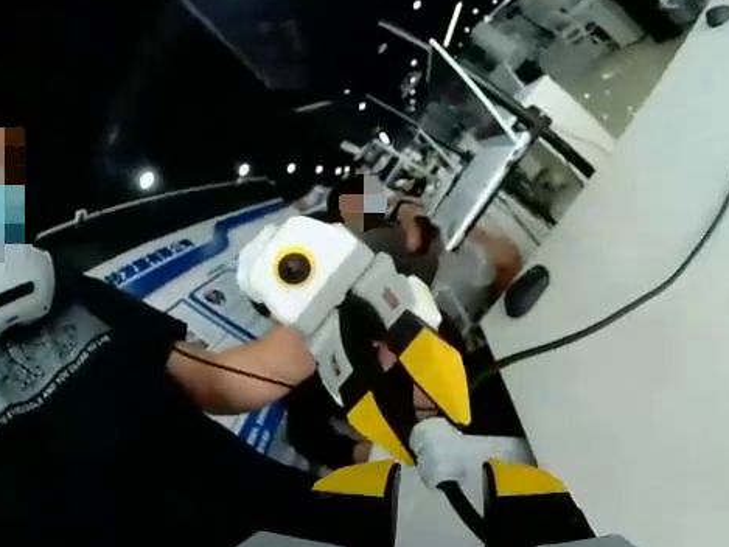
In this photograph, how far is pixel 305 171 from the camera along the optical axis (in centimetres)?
433.9

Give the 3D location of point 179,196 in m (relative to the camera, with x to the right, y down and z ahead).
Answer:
(-1.620, -0.680, 2.472)

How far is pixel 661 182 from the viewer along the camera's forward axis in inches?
11.91

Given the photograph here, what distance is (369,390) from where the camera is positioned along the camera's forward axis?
167 millimetres

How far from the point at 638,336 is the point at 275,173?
4220 mm

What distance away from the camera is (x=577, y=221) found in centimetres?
47.1

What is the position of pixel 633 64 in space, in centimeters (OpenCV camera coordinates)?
(241.0, -217.8, 189.3)

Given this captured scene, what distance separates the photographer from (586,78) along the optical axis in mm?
2826

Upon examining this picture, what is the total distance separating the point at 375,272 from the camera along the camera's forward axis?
0.215m

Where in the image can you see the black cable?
(463,508)

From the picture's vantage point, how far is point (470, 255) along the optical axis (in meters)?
1.289

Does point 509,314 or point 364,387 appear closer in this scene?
point 364,387

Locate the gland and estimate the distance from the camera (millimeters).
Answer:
(443, 451), 108 millimeters

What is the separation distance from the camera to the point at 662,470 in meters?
0.138

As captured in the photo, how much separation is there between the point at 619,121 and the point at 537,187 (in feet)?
3.024

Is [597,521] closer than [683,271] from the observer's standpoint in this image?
Yes

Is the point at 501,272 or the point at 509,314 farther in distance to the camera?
the point at 501,272

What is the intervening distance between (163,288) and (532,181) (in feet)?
9.394

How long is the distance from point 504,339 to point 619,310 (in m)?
0.223
